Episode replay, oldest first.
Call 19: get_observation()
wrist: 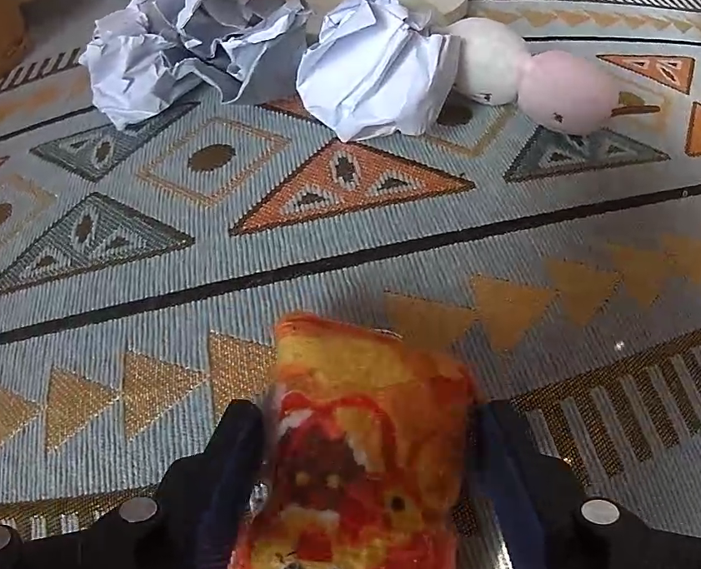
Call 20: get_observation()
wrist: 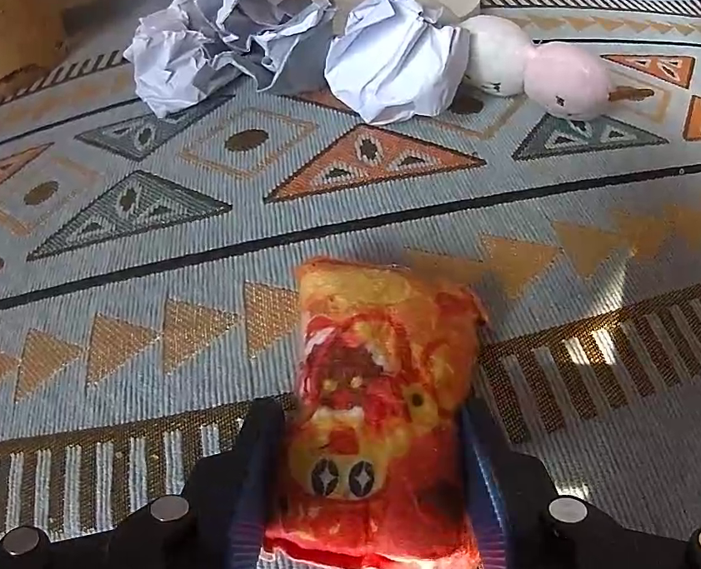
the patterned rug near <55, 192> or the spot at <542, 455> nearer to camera It looks like the spot at <542, 455> is nearer.
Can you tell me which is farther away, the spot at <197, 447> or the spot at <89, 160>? The spot at <89, 160> is deeper.
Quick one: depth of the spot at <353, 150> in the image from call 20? 201mm, roughly.
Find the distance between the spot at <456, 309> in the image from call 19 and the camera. Estimated at 146mm.
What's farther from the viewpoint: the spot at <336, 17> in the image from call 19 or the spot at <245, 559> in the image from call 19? The spot at <336, 17> in the image from call 19 is further away.
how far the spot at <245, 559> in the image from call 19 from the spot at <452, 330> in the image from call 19 About 83mm, straight-line.
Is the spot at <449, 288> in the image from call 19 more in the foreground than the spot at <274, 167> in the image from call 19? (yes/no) yes
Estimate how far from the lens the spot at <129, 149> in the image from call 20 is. Maybe 215mm.
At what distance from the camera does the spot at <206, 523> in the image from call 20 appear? Roughly 75mm.
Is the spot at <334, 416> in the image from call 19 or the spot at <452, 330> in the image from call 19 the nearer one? The spot at <334, 416> in the image from call 19 is closest.
